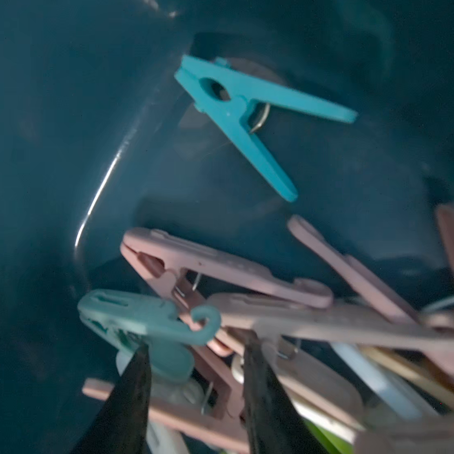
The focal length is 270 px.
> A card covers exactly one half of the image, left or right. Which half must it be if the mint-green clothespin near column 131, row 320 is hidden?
Left
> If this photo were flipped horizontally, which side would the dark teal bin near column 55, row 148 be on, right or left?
Right
